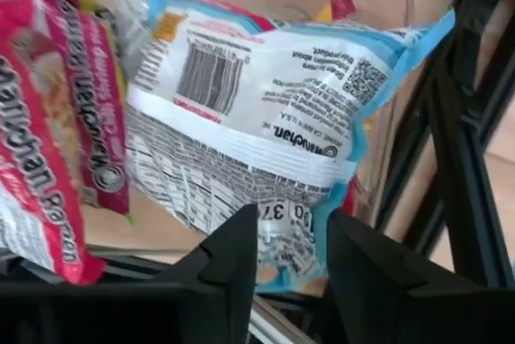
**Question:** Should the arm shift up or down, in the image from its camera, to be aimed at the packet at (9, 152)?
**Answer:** Up

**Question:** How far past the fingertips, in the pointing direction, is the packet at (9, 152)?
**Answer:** Around 0.021 metres

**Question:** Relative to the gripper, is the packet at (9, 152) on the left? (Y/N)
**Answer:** Y

